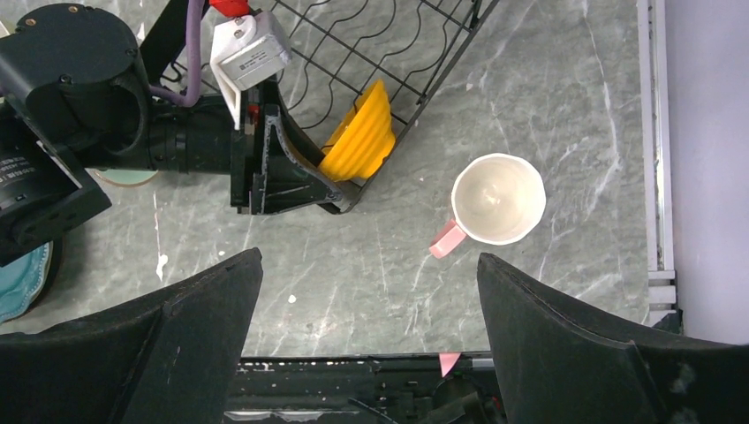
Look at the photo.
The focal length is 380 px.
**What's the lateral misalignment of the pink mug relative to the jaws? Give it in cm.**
right by 13.1

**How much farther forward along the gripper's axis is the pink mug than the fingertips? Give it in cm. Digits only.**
19.7

